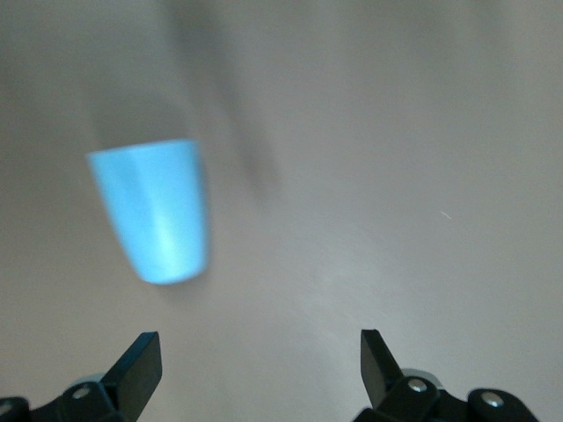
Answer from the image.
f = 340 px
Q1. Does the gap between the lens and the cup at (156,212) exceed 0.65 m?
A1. nope

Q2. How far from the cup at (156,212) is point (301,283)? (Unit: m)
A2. 0.142 m

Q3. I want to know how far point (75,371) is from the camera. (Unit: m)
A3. 0.309 m

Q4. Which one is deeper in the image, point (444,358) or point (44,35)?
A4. point (444,358)

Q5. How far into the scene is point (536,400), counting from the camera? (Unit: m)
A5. 0.347 m

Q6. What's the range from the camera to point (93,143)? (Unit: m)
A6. 0.286 m

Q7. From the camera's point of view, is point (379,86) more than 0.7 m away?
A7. nope

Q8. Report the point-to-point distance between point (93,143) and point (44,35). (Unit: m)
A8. 0.092 m

